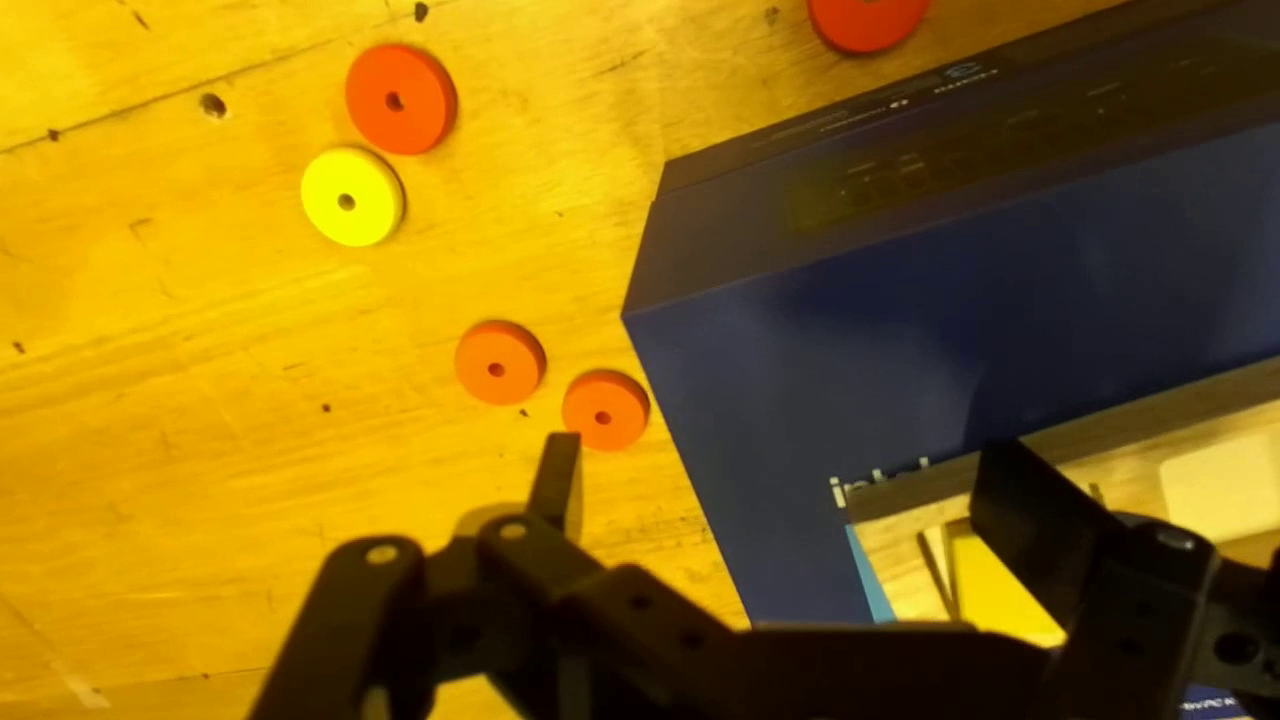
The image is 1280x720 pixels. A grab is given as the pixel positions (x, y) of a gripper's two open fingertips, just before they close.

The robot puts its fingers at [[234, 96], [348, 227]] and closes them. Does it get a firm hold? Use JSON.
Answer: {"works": false, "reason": "finger_hits_object"}

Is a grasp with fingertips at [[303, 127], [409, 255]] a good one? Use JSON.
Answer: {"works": true}

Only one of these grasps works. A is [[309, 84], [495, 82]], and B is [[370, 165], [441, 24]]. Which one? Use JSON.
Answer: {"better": "A", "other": "blocked"}

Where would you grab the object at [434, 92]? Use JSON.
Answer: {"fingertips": [[354, 15], [450, 174]]}

